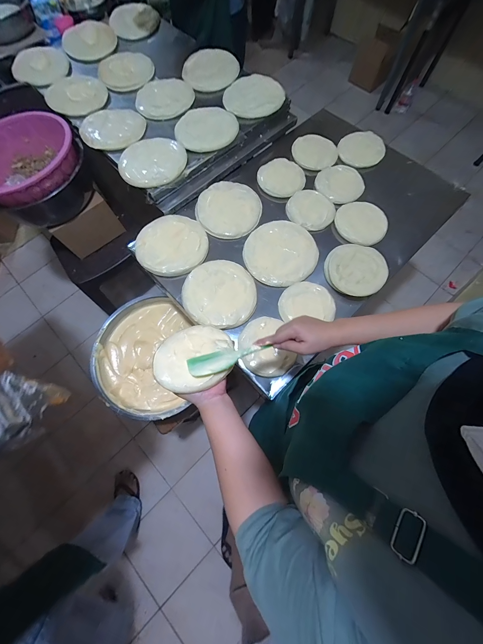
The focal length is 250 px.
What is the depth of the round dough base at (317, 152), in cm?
83.2
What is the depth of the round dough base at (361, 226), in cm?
73.5
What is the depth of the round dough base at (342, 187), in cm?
78.2
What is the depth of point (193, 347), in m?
0.441
